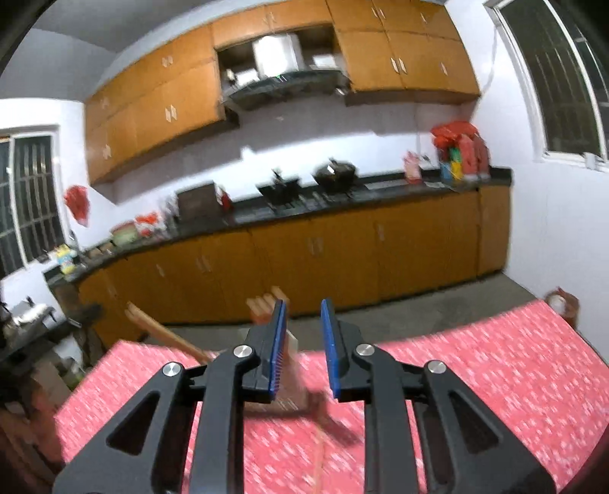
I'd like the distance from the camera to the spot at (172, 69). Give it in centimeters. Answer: From the lens, the spot at (172, 69) is about 121.6cm away.
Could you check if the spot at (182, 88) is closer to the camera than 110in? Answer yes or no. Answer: yes
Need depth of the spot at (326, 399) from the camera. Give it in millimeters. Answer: The depth of the spot at (326, 399) is 330mm.
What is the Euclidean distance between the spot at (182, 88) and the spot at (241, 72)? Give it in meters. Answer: A straight line from the spot at (182, 88) to the spot at (241, 72) would be 0.551m long.
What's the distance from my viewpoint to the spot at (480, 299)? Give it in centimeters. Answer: The spot at (480, 299) has a depth from the camera of 127.0cm.
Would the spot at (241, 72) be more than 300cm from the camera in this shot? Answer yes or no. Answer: no
